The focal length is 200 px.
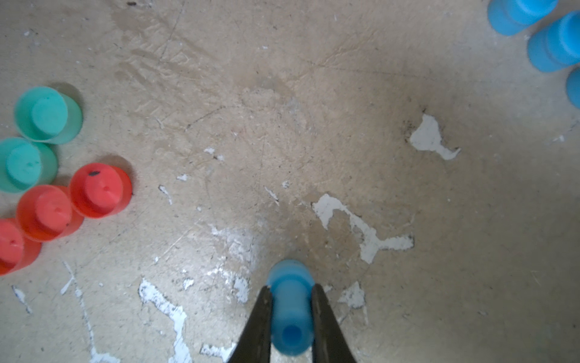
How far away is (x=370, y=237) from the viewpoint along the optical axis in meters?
0.118

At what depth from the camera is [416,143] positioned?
0.121 metres

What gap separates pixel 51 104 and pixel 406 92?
0.636 feet

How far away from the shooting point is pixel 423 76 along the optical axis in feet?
0.401

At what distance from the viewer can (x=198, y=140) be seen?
11.4cm

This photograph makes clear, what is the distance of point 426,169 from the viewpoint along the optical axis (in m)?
0.121

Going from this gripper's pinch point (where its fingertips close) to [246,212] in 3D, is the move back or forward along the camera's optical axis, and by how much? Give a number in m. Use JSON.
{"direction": "forward", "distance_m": 0.019}

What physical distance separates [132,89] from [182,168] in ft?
0.160

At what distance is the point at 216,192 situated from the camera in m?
0.114

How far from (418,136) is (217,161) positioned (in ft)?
0.386

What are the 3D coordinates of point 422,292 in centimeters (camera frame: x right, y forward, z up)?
(7.8, 11.9, -6.1)

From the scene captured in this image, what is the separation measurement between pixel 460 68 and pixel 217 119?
0.148 m

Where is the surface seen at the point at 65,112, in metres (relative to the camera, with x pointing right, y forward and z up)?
(-0.116, 0.106, 0.033)

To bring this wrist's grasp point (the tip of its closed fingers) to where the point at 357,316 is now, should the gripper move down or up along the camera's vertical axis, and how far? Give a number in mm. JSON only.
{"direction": "down", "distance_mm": 22}

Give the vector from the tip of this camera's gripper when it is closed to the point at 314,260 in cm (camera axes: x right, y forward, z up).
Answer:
(1.4, 2.1, 0.9)

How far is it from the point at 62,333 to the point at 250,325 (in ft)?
0.381

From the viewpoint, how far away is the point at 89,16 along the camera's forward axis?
112mm

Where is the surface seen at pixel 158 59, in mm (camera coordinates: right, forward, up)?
(-73, 114, 63)

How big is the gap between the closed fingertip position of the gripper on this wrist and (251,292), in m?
0.029

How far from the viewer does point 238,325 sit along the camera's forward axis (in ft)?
0.370

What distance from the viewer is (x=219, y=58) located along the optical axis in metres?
0.116
